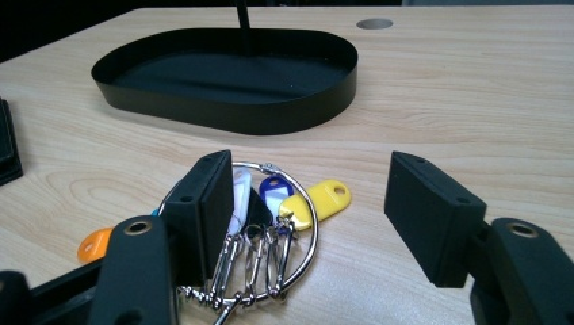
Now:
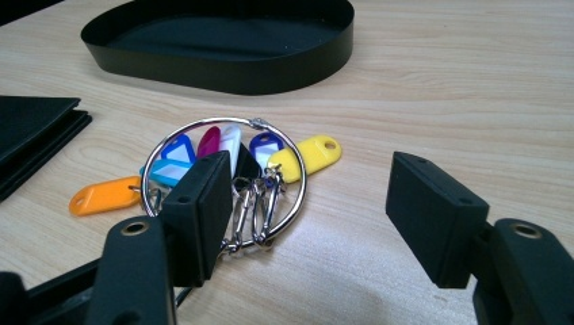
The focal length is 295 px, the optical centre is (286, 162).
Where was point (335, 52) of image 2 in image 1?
[340, 93]
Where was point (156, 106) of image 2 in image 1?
[164, 145]
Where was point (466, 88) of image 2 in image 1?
[469, 131]
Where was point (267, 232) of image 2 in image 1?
[281, 284]
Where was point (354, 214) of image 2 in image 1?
[366, 264]
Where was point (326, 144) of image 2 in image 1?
[336, 189]
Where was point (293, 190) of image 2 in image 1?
[305, 237]
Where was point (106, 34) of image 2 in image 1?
[114, 69]
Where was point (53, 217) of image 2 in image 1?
[61, 263]
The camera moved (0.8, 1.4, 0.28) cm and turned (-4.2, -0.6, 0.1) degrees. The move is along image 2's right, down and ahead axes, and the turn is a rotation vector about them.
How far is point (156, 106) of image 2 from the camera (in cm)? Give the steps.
Same point in image 1: (164, 145)
Lens distortion: small
Corrected for the turn = (164, 145) rotated by (4.2, 0.6, -0.1) degrees = (167, 124)
Disparity in y = 124 - 106 = 18 px
Pixels from centre = 124 - 162 = -38 px
Depth = (focal length * move down - pixels from centre * move ahead) / disparity = (295 * 1.4 - (-38) * 0.28) / 18 = (413 - (-10.64)) / 18 = 423.64 / 18 = 23.5 cm
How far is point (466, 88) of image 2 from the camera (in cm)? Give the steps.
Same point in image 1: (469, 131)
Lens distortion: small
Corrected for the turn = (469, 131) rotated by (4.2, 0.6, -0.1) degrees = (475, 108)
Disparity in y = 108 - 88 = 20 px
Pixels from centre = 108 - 162 = -54 px
Depth = (focal length * move down - pixels from centre * move ahead) / disparity = (295 * 1.4 - (-54) * 0.28) / 20 = (413 - (-15.12)) / 20 = 428.12 / 20 = 21.4 cm
